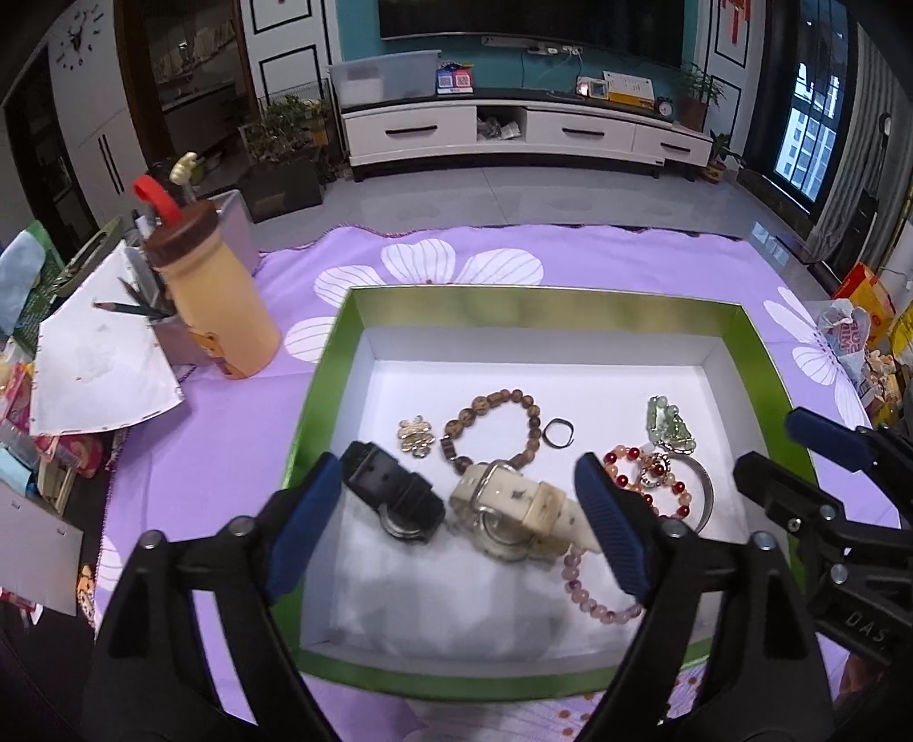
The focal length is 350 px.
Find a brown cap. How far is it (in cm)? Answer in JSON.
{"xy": [185, 236], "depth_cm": 16.3}
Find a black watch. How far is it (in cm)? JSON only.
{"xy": [394, 494], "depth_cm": 14.0}
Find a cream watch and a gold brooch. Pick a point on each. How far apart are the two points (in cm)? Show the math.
Cream watch: pixel (513, 513), depth ≈ 13.6 cm
Gold brooch: pixel (416, 436), depth ≈ 21.2 cm
Difference in the image plane ≈ 5.2 cm
Depth difference = 21.2 - 13.6 = 7.6 cm
Straight-line distance = √(difference in the image plane² + depth difference²) = √(5.2² + 7.6²) = 9.2 cm
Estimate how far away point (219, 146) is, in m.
2.269
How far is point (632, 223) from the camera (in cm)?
127.1
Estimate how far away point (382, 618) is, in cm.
15.1
